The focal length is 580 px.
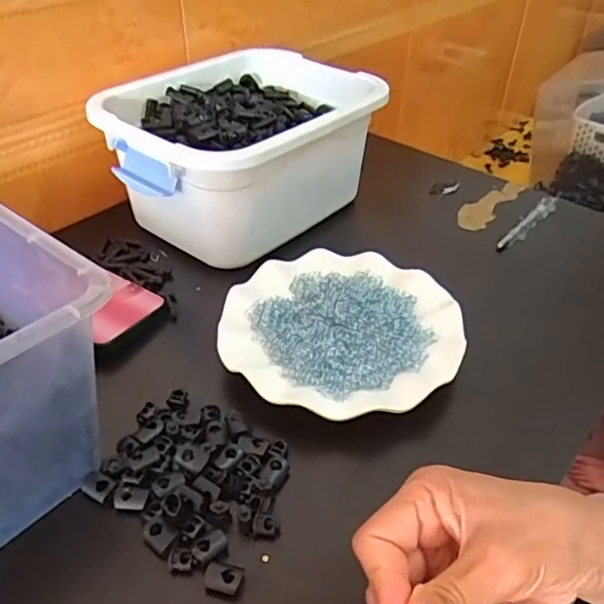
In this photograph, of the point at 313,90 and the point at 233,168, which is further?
the point at 313,90

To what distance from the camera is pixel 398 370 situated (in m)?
0.427

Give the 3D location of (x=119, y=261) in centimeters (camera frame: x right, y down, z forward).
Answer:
(-16.6, -3.6, 53.9)

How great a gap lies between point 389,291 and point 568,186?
0.753 meters

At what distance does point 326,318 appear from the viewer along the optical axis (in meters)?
0.456

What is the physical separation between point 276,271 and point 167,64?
263 millimetres

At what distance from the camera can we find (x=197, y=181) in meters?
0.478

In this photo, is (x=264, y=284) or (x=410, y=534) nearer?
(x=410, y=534)

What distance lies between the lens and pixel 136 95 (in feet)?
1.822

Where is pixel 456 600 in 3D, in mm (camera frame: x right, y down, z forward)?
(63, 121, 230)

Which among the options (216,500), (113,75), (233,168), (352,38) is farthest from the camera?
(352,38)

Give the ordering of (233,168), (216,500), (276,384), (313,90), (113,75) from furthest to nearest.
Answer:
(313,90) > (113,75) > (233,168) > (276,384) > (216,500)

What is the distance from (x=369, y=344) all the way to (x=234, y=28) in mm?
417

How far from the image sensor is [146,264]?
1.770 feet

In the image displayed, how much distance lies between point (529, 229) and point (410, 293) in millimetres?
198

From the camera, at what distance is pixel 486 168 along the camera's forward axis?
1211mm

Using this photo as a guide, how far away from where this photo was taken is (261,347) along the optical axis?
0.443 metres

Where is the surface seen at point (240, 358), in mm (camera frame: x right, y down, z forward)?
(-44, 41, 424)

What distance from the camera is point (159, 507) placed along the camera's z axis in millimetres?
342

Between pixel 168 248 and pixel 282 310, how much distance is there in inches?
6.20

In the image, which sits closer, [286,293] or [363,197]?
[286,293]

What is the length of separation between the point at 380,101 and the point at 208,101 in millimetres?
160

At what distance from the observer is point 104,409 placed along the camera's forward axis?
0.458 meters
